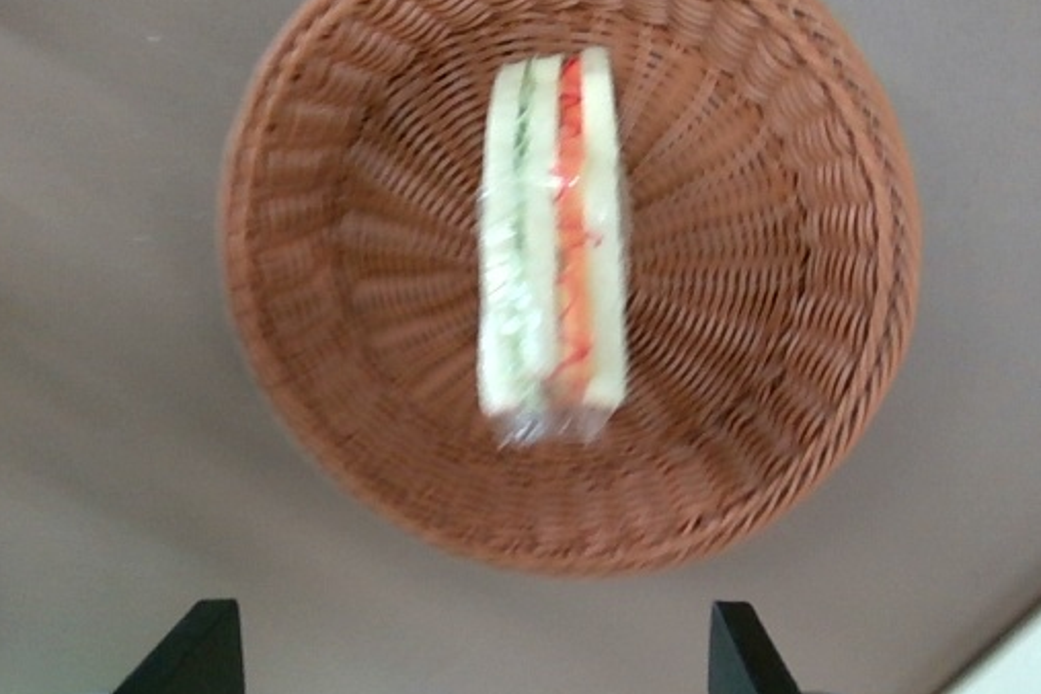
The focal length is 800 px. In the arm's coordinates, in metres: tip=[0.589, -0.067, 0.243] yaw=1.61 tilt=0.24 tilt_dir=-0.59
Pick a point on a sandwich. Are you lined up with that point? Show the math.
Sandwich: at (551, 265)
Spot straight below the gripper: (549, 398)
Gap right in the picture ≈ -0.003 m
Gap up in the picture ≈ 0.038 m
Picture right, in the arm's axes = (cos(yaw), sin(yaw)) = (cos(1.61), sin(1.61)) = (-0.039, 0.999)
Picture up, in the arm's axes = (-sin(yaw), cos(yaw)) = (-0.999, -0.039)
Move = gap right × picture right + gap up × picture up = -0.003 × (-0.039, 0.999) + 0.038 × (-0.999, -0.039) = (-0.038, -0.004) m
Target = tip + move = (0.589, -0.067) + (-0.038, -0.004) = (0.551, -0.071) m
Distance to move = √((-0.038)² + (-0.004)²) = 0.038 m
Lined up (within 0.02 m)? 0.038 ≥ 0.02, so no
